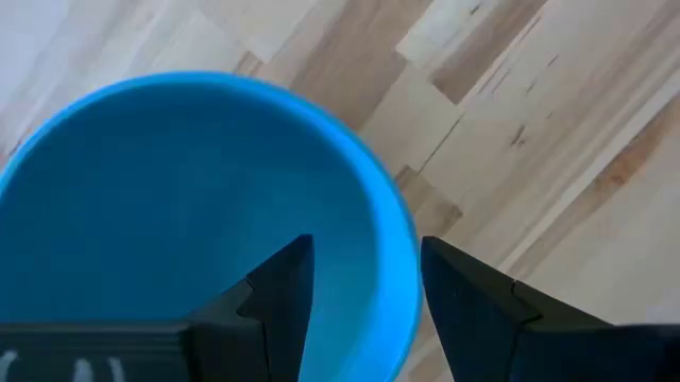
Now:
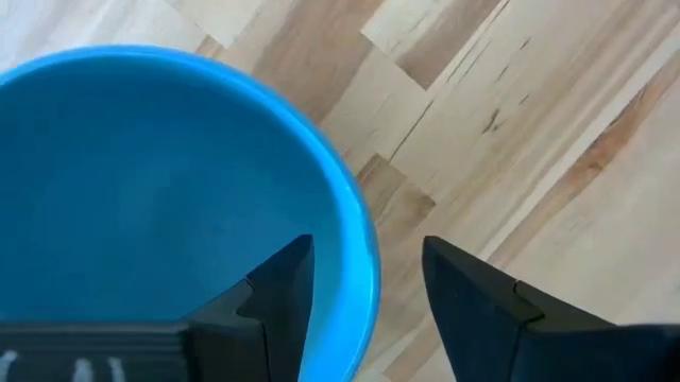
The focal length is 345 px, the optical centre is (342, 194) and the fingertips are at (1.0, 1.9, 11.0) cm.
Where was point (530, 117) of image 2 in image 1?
[556, 131]
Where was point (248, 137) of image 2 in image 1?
[288, 149]
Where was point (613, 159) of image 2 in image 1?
[635, 173]
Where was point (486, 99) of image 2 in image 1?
[513, 113]
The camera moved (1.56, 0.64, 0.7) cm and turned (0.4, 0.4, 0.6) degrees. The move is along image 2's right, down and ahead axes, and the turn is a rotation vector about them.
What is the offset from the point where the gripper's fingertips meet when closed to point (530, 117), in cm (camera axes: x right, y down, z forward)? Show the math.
In image 1: (556, 131)
Lens distortion: small
Without the rotation = (556, 131) rotated by (-0.4, -0.4, -0.6) degrees = (552, 132)
Parallax in x = 552 − 530 = 22 px
Pixels from centre = 552 − 342 = 210 px
Depth = (focal length × move right − pixels from centre × move ahead) ÷ parallax = (345 × 1.56 − 210 × 0.7) ÷ 22 = (538.2 − 147) ÷ 22 = 391.2 ÷ 22 = 17.8 cm
Right of the camera = (x − centre x) × depth ÷ focal length = (530 − 342) × 17.8 ÷ 345 = 9.7 cm
Down from the camera = (y − centre y) × depth ÷ focal length = (117 − 194) × 17.8 ÷ 345 = -4.0 cm
From the fingertips = (right, down, depth) − fingertips = (9.7, -4.0, 17.8) − (1.0, 1.9, 11.0) = (8.7, -5.9, 6.8) cm
Between the fingers? no
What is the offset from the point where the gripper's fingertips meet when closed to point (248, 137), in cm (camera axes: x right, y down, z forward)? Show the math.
In image 1: (288, 149)
Lens distortion: small
Without the rotation = (288, 149) rotated by (-0.4, -0.4, -0.6) degrees = (285, 152)
Parallax in x = 285 − 248 = 37 px
Pixels from centre = 285 − 342 = -57 px
Depth = (focal length × move right − pixels from centre × move ahead) ÷ parallax = (345 × 1.56 − (-57) × 0.7) ÷ 37 = (538.2 − (-39.9)) ÷ 37 = 578.1 ÷ 37 = 15.6 cm
Right of the camera = (x − centre x) × depth ÷ focal length = (248 − 342) × 15.6 ÷ 345 = -4.3 cm
Down from the camera = (y − centre y) × depth ÷ focal length = (137 − 194) × 15.6 ÷ 345 = -2.6 cm
From the fingertips = (right, down, depth) − fingertips = (-4.3, -2.6, 15.6) − (1.0, 1.9, 11.0) = (-5.3, -4.5, 4.6) cm
Between the fingers? no
